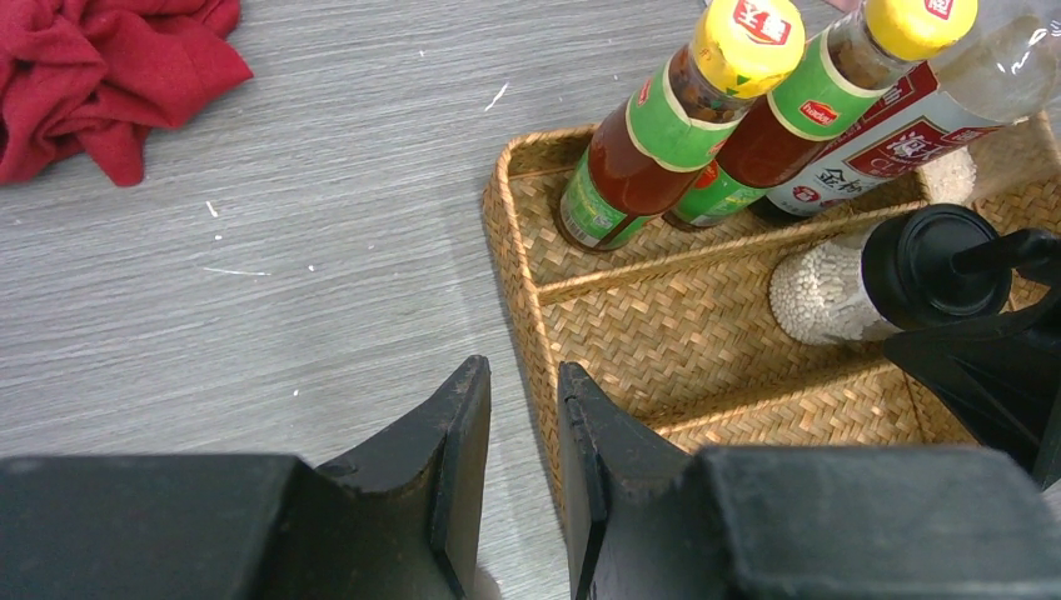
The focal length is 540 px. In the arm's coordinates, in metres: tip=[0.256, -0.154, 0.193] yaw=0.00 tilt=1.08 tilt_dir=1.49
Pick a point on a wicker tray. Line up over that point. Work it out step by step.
Wicker tray: at (649, 311)
Where the gripper would land: (478, 392)
Gap right in the picture ≈ 0.107 m
Gap up in the picture ≈ 0.052 m
Picture right, in the arm's axes = (cos(yaw), sin(yaw)) = (cos(0.00), sin(0.00)) = (1.000, 0.000)
Picture up, in the arm's axes = (-sin(yaw), cos(yaw)) = (0.000, 1.000)
Move = gap right × picture right + gap up × picture up = 0.107 × (1.000, 0.000) + 0.052 × (0.000, 1.000) = (0.107, 0.052) m
New position = tip + move = (0.256, -0.154) + (0.107, 0.052) = (0.363, -0.102) m
Distance to move = √(0.107² + 0.052²) = 0.119 m
Already lined up (within 0.02 m)? 0.119 ≥ 0.02, so no
